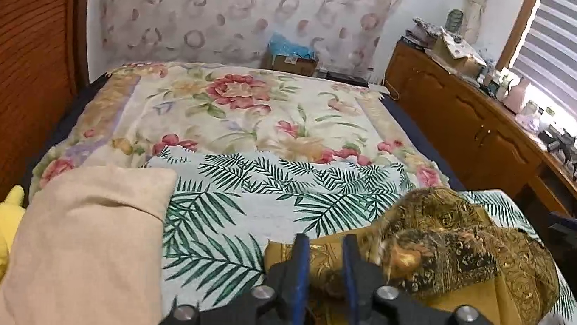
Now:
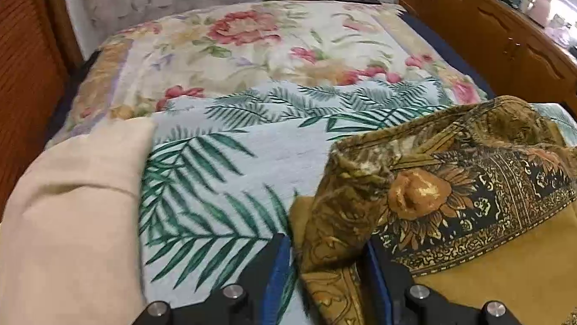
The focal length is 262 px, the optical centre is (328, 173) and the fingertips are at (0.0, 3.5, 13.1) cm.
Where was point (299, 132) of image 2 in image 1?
[276, 203]
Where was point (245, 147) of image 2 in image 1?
[238, 207]
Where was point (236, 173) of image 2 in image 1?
[231, 223]
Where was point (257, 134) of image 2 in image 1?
[247, 199]
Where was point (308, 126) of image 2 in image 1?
[282, 200]
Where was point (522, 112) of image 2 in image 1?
[451, 199]
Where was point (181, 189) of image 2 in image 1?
[193, 226]
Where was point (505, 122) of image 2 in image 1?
[437, 205]
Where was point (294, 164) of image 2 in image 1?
[270, 223]
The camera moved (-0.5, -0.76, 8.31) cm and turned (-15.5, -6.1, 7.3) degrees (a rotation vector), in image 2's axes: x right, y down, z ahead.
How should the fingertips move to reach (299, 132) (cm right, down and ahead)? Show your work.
Match in image 1: (276, 203)
Lens distortion: small
Without the rotation = (276, 203) rotated by (15.5, 6.1, -7.3) degrees = (304, 136)
Shift in x = 304 - 299 = 5 px, too small to triangulate
Depth by eye: about 17.3 cm
Right of the camera = (x - centre x) * depth / focal length = (299 - 328) * 17.3 / 262 = -1.9 cm
Down from the camera = (y - centre y) * depth / focal length = (132 - 173) * 17.3 / 262 = -2.7 cm
From the fingertips = (right, down, depth) - fingertips = (-1.9, -2.7, 17.3) - (0.0, 3.5, 13.1) = (-1.9, -6.2, 4.2) cm
Between the fingers? no
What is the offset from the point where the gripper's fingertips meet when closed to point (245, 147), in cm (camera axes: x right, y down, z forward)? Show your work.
Match in image 1: (238, 207)
Lens distortion: small
Without the rotation = (238, 207) rotated by (15.5, 6.1, -7.3) degrees = (269, 145)
Shift in x = 269 - 245 = 24 px
Pixels from centre = 269 - 328 = -59 px
Depth = (focal length * move right - pixels from centre * move ahead) / shift = (262 * (-0.5) - (-59) * 8.31) / 24 = (-131 - (-490.29)) / 24 = 359.29 / 24 = 15.0 cm
Right of the camera: about -5.0 cm
Down from the camera: about -1.5 cm
From the fingertips = (right, down, depth) - fingertips = (-5.0, -1.5, 15.0) - (0.0, 3.5, 13.1) = (-5.0, -5.0, 1.9) cm
Between the fingers? no
